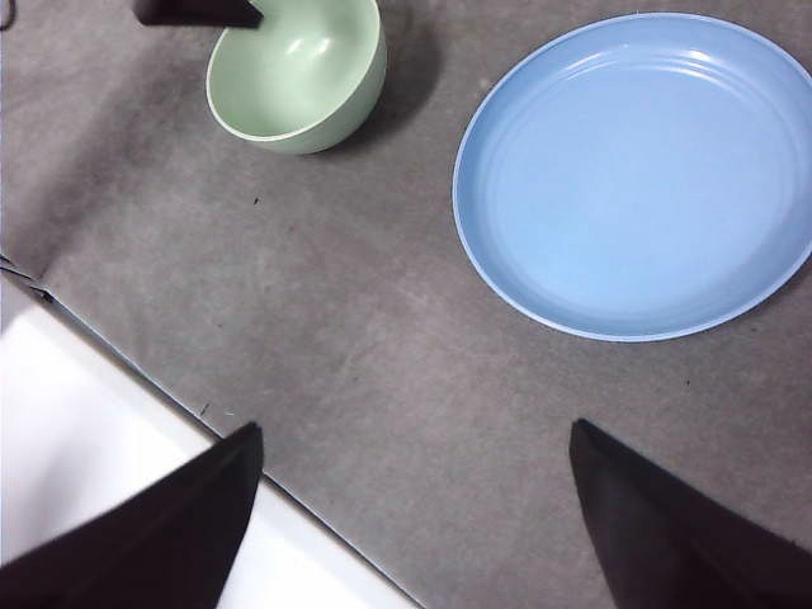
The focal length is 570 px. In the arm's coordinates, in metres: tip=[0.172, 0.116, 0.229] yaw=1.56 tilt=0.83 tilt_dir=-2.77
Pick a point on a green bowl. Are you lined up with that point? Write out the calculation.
Green bowl: pixel (294, 83)
Where the gripper would land if lowered vertically: (564, 497)
Offset right in the image ~ -0.177 m
Offset up in the image ~ 0.311 m
Image right, in the arm's axes = (cos(yaw), sin(yaw)) = (cos(1.56), sin(1.56)) = (0.011, 1.000)
Image up, in the arm's axes = (-sin(yaw), cos(yaw)) = (-1.000, 0.011)
Move = offset right * image right + offset up * image up = -0.177 * (0.011, 1.000) + 0.311 * (-1.000, 0.011) = (-0.313, -0.174) m
Target = tip + move = (0.172, 0.116) + (-0.313, -0.174) = (-0.141, -0.058) m
Length of the move = sqrt((-0.313)**2 + (-0.174)**2) = 0.358 m
Lined up (within 0.02 m)? 0.358 >= 0.02, so no
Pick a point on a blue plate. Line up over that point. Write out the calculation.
Blue plate: pixel (632, 171)
Where the gripper would land if lowered vertically: (564, 497)
Offset right in the image ~ 0.058 m
Offset up in the image ~ 0.183 m
Image right, in the arm's axes = (cos(yaw), sin(yaw)) = (cos(1.56), sin(1.56)) = (0.011, 1.000)
Image up, in the arm's axes = (-sin(yaw), cos(yaw)) = (-1.000, 0.011)
Move = offset right * image right + offset up * image up = 0.058 * (0.011, 1.000) + 0.183 * (-1.000, 0.011) = (-0.182, 0.060) m
Target = tip + move = (0.172, 0.116) + (-0.182, 0.060) = (-0.010, 0.176) m
Length of the move = sqrt((-0.182)**2 + 0.060**2) = 0.192 m
Lined up to begin with (within 0.02 m)? 0.192 >= 0.02, so no
